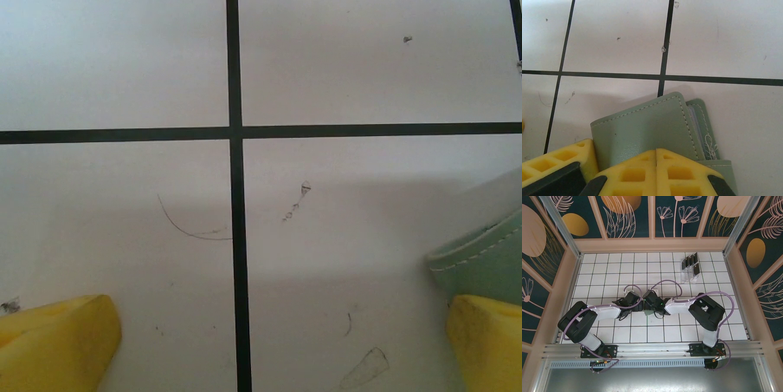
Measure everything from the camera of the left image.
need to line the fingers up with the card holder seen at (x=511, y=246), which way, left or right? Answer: right
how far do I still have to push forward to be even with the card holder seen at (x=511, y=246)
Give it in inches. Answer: 0.3
